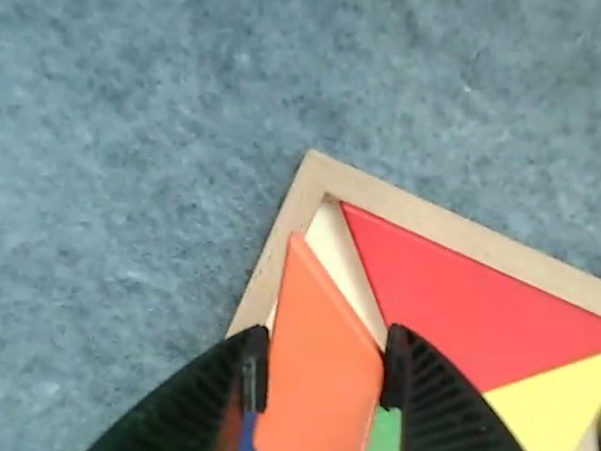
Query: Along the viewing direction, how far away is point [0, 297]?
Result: roughly 6.7 inches
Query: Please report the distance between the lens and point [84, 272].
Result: roughly 6.6 inches
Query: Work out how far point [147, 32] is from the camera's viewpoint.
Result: roughly 6.1 inches
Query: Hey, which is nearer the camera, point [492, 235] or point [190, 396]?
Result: point [190, 396]
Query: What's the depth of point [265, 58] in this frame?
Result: roughly 6.1 inches
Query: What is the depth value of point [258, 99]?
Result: roughly 6.2 inches
